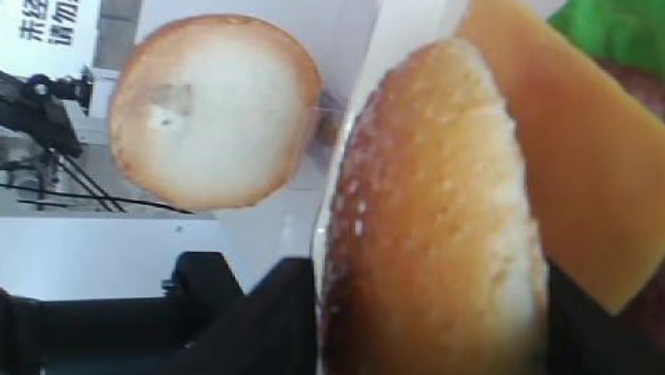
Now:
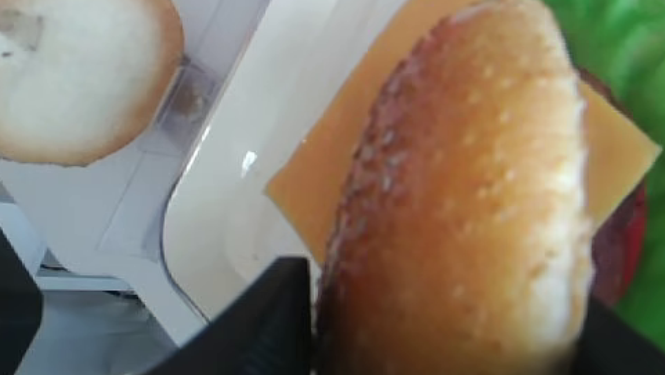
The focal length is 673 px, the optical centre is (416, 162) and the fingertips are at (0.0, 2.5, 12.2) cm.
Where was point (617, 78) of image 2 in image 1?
out of view
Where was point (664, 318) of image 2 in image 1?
out of view
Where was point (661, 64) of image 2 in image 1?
out of view
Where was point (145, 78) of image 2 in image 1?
[291, 119]
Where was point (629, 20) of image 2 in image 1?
out of view
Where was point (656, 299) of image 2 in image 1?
out of view
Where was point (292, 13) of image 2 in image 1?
[397, 39]
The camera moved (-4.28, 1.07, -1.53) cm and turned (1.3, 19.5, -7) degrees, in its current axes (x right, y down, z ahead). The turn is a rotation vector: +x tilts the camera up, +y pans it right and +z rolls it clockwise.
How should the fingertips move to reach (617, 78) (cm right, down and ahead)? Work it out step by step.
Same point in image 1: out of view, so can't triangulate
Estimated depth ≈ 18.2 cm
Right of the camera = (x − centre x) × depth / focal length = (617 − 416) × 18.2 / 673 = 5.4 cm
Down from the camera = (y − centre y) × depth / focal length = (78 − 162) × 18.2 / 673 = -2.3 cm
Offset = (right, down, depth) − fingertips = (5.4, -2.3, 18.2) − (0.0, 2.5, 12.2) = (5.4, -4.8, 6.0) cm
Between the fingers? no
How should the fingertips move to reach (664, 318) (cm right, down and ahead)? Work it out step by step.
Same point in image 1: out of view, so can't triangulate
Estimated depth ≈ 16.5 cm
Right of the camera = (x − centre x) × depth / focal length = (664 − 416) × 16.5 / 673 = 6.1 cm
Down from the camera = (y − centre y) × depth / focal length = (318 − 162) × 16.5 / 673 = 3.8 cm
Offset = (right, down, depth) − fingertips = (6.1, 3.8, 16.5) − (0.0, 2.5, 12.2) = (6.1, 1.3, 4.3) cm
Between the fingers? no
